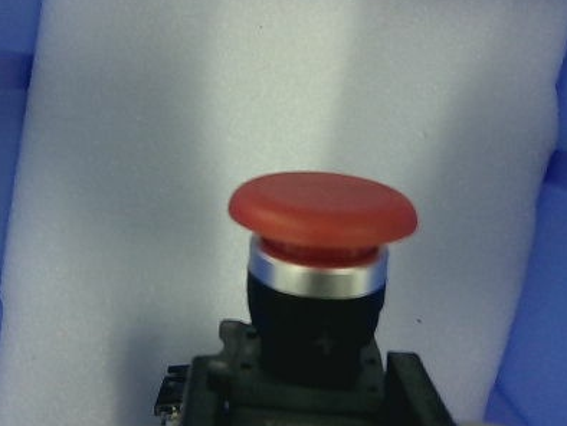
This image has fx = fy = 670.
Which side of the fingers is the red button at (324, 215) on, and how far over, in mm?
Relative to the jaws, the side-to-side position of the red button at (324, 215) is 4mm to the right.

How far is the red button at (324, 215) displaced vertically from the end effector's aim, in the end effector frame, in mm?
Viewed through the wrist-mounted camera, the red button at (324, 215) is displaced vertically from the gripper's boresight by 45mm up.

Give me the range from the camera to the red button at (324, 215). Use mm.
The estimated depth of the red button at (324, 215) from the camera is 148mm.

